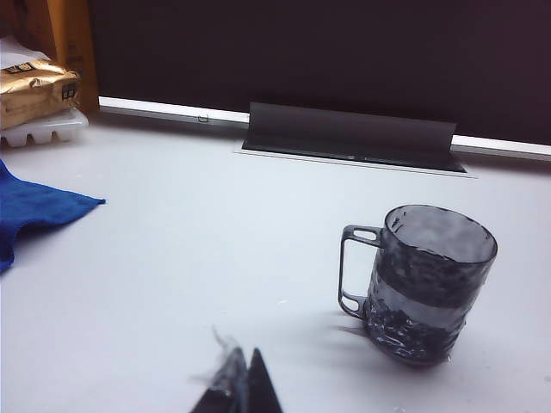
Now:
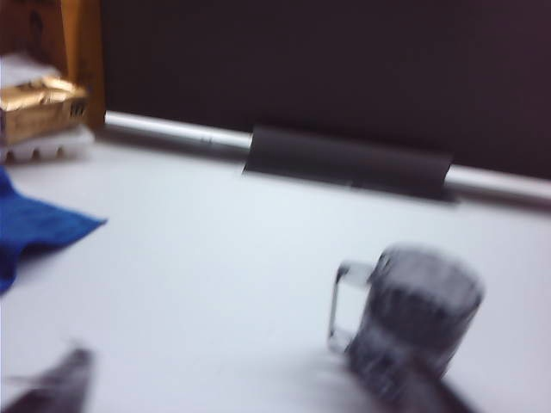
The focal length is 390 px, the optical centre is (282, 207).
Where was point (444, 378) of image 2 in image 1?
[459, 336]
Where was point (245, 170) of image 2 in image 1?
[245, 146]
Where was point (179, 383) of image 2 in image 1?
[187, 353]
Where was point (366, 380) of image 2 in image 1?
[378, 342]
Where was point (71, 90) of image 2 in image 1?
[62, 72]
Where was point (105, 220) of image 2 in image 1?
[104, 200]
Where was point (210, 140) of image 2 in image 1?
[208, 117]
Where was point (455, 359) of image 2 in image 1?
[469, 318]
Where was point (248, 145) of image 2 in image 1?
[247, 121]
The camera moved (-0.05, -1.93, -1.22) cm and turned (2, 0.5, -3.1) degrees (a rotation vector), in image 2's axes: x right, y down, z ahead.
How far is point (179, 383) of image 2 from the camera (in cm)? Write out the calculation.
Match in image 1: (187, 353)
Lens distortion: small
Corrected for the turn = (187, 353) rotated by (-2, -0.5, 3.1) degrees = (174, 364)
Shift in y = 364 - 383 = -19 px
Pixels from centre = 364 - 207 = 157 px
Depth = (focal length · move down - pixels from centre · move ahead) / shift = (390 · (-1.93) - 157 · (-1.22)) / (-19) = (-752.7 - (-191.54)) / (-19) = -561.16 / (-19) = 29.5 cm
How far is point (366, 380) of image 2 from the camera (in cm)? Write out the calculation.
Match in image 1: (378, 342)
Lens distortion: small
Corrected for the turn = (378, 342) rotated by (-2, -0.5, 3.1) degrees = (368, 362)
Shift in y = 362 - 380 = -18 px
Pixels from centre = 362 - 207 = 155 px
Depth = (focal length · move down - pixels from centre · move ahead) / shift = (390 · (-1.93) - 155 · (-1.22)) / (-18) = (-752.7 - (-189.1)) / (-18) = -563.6 / (-18) = 31.3 cm
